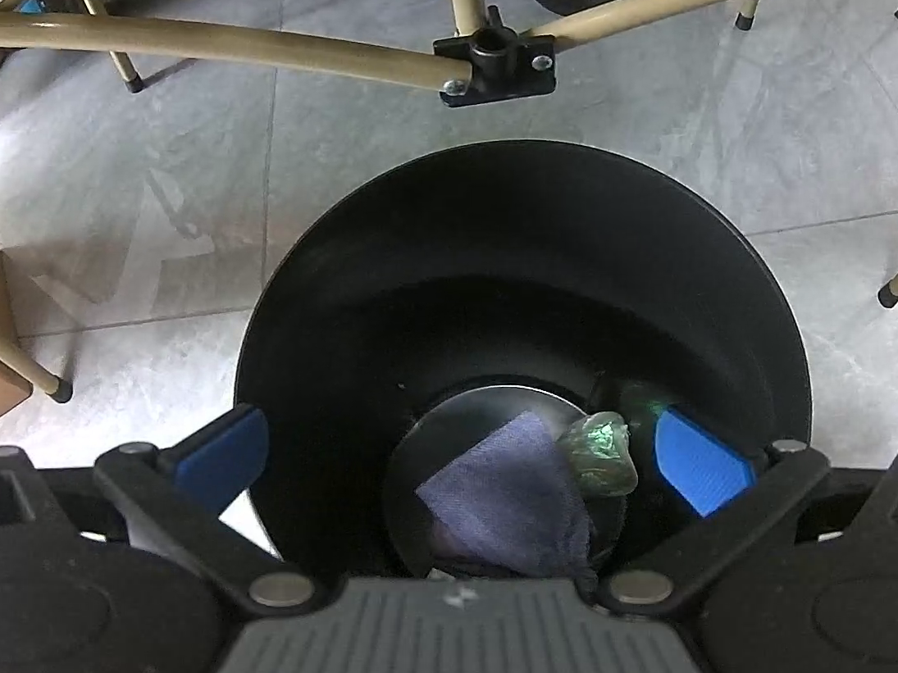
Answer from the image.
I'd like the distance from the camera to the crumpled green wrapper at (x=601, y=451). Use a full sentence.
The crumpled green wrapper at (x=601, y=451) is at a depth of 40.7 centimetres.
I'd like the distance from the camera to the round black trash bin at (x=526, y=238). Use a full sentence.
The round black trash bin at (x=526, y=238) is at a depth of 31.3 centimetres.
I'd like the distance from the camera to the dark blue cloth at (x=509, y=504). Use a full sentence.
The dark blue cloth at (x=509, y=504) is at a depth of 38.5 centimetres.
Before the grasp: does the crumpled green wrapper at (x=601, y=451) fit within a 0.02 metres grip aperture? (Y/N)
N
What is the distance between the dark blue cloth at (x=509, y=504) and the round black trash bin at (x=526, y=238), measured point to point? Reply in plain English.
Straight-line distance, the dark blue cloth at (x=509, y=504) to the round black trash bin at (x=526, y=238): 18.8 centimetres.
